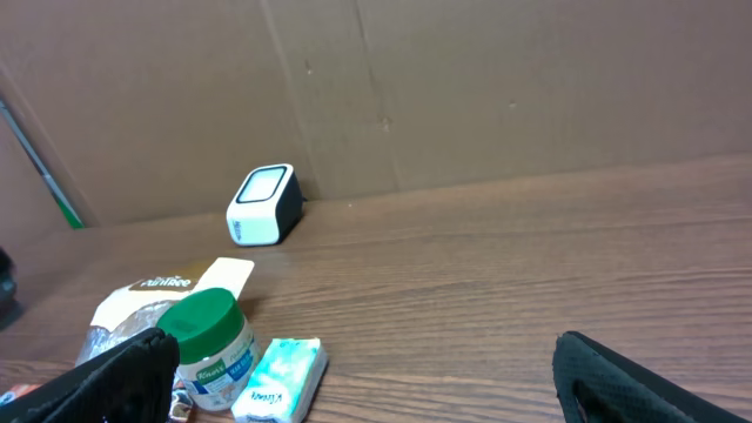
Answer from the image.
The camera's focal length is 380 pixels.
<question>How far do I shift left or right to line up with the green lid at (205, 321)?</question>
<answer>Left 0.134m.</answer>
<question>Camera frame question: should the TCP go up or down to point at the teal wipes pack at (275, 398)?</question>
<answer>Down.</answer>
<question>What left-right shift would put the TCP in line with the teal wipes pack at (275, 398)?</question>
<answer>Left 0.074m.</answer>
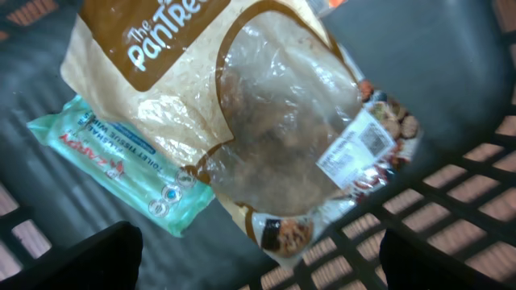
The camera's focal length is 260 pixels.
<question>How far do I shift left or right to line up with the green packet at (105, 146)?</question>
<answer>Left 0.101m.</answer>
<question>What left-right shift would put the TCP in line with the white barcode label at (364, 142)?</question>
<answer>Right 0.070m.</answer>
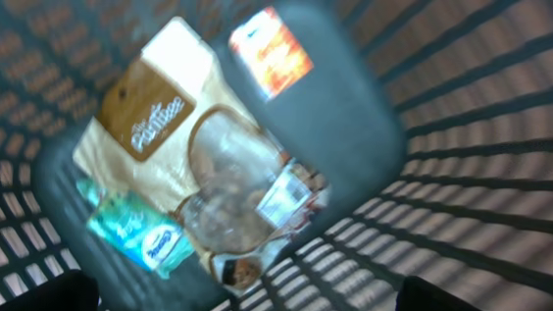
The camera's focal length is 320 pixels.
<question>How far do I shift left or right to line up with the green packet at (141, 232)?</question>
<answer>Left 0.090m.</answer>
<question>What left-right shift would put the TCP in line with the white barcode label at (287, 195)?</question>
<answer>Right 0.041m.</answer>
